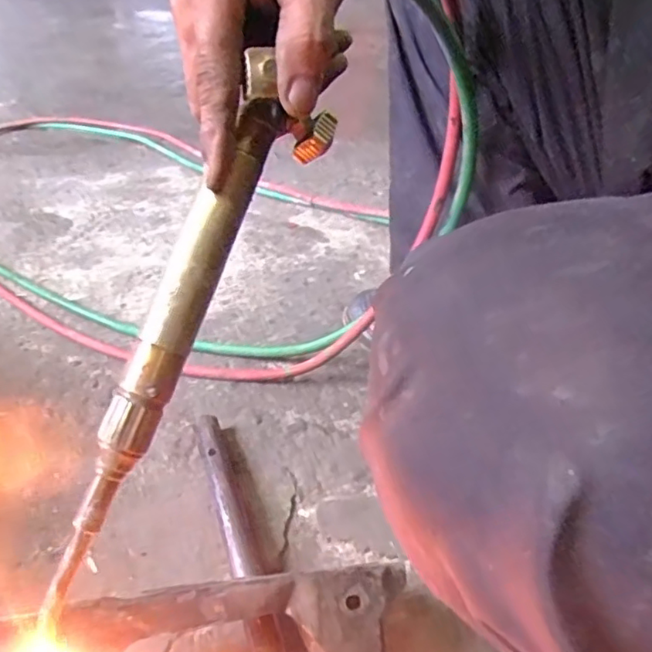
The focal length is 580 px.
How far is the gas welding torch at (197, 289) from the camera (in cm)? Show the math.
Opposite edges: (273, 49), (51, 614)
Actual size ≈ 29.2 cm
Size in the image = √((273 - 51)² + (614 - 49)²) = 607 px
Distance from the camera = focal length · actual size / size in the image = 580 · 29.2 / 607 = 27.9 cm
